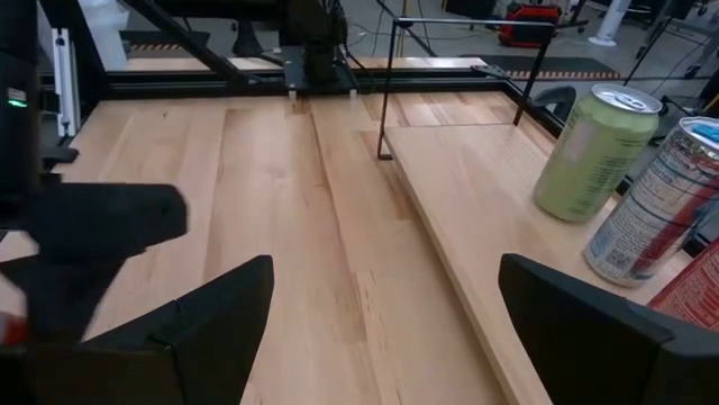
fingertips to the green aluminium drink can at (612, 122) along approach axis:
8 inches
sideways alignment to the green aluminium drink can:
Right by 8 inches
